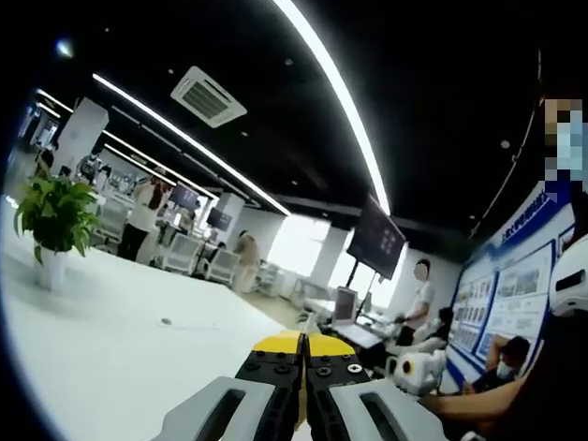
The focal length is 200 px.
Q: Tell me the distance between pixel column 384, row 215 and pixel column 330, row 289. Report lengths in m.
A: around 4.07 m
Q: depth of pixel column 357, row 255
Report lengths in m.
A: around 0.99 m
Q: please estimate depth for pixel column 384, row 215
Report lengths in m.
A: around 1.11 m
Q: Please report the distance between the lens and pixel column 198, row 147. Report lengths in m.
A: around 3.62 m
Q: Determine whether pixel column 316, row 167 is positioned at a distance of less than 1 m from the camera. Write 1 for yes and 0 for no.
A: 0
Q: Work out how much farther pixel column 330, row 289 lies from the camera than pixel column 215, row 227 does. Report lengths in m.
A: around 1.04 m
